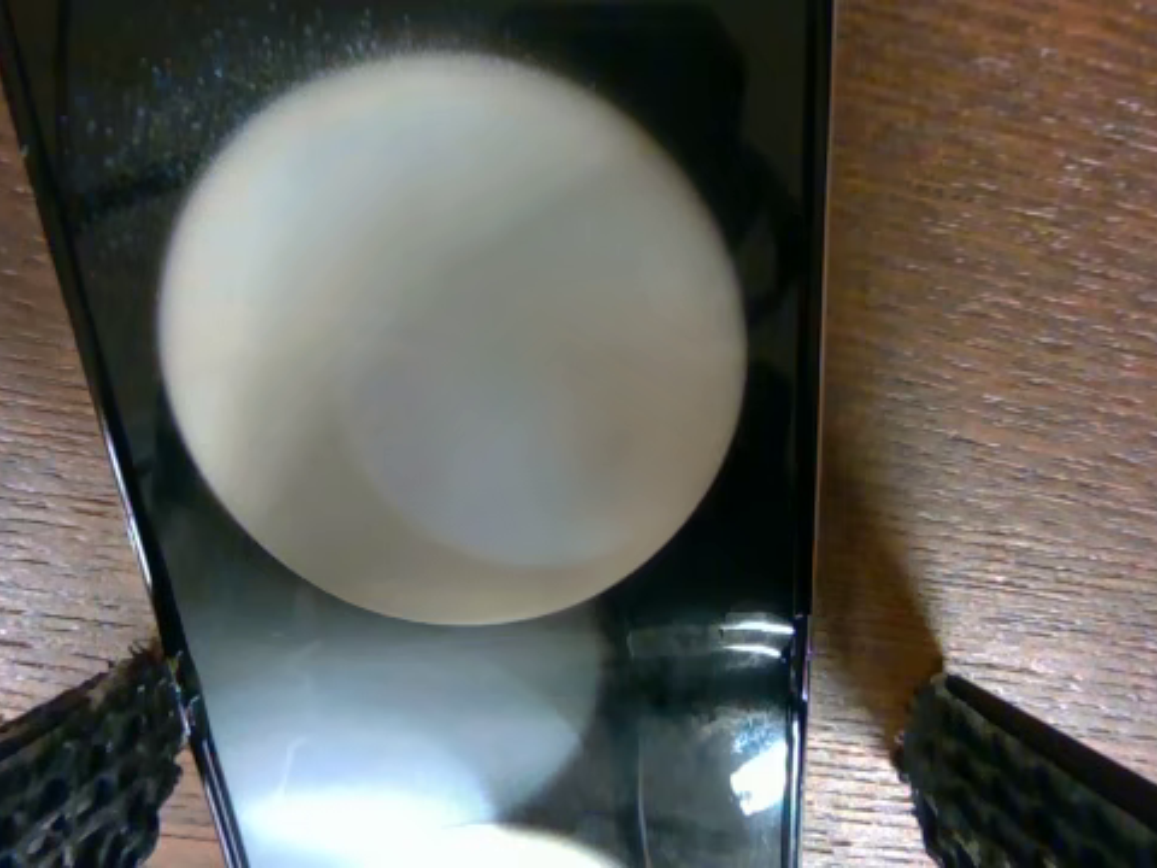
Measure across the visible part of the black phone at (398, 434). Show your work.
Physical span ≈ 7.8 cm
Edge pixels: (107, 434), (815, 434)
Span in the image = 815 - 107 = 708 px
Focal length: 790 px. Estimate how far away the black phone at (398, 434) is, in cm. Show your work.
Distance from the camera = focal length × physical span / span in the image = 790 × 7.8 / 708 = 8.7 cm
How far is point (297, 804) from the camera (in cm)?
10.1
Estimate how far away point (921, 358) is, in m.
0.084
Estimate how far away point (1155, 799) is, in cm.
6.5
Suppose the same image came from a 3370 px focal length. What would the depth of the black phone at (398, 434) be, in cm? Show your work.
Distance from the camera = focal length × physical span / span in the image = 3370 × 7.8 / 708 = 37.1 cm
